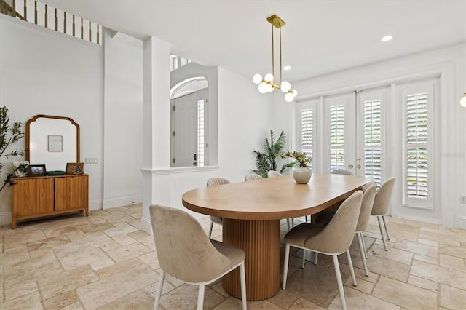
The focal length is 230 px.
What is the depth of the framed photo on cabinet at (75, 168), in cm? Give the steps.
Edge pixels: (65, 168), (83, 168)
Actual span ~ 32.0 cm
Span in pixels = 83 - 65 = 18 px
Distance from the camera = focal length * actual span / span in pixels = 230 * 32.0 / 18 = 408.9 cm
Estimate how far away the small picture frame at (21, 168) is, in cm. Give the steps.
Edge pixels: (21, 160), (21, 177)
Actual span ~ 25.5 cm
Span in pixels = 177 - 160 = 17 px
Distance from the camera = focal length * actual span / span in pixels = 230 * 25.5 / 17 = 345.0 cm
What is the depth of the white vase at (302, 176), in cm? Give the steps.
Edge pixels: (292, 174), (312, 174)
Actual span ~ 23.0 cm
Span in pixels = 312 - 292 = 20 px
Distance from the camera = focal length * actual span / span in pixels = 230 * 23.0 / 20 = 264.5 cm
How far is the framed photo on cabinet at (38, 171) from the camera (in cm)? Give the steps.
Edge pixels: (27, 170), (46, 170)
Actual span ~ 30.0 cm
Span in pixels = 46 - 27 = 19 px
Distance from the camera = focal length * actual span / span in pixels = 230 * 30.0 / 19 = 363.2 cm
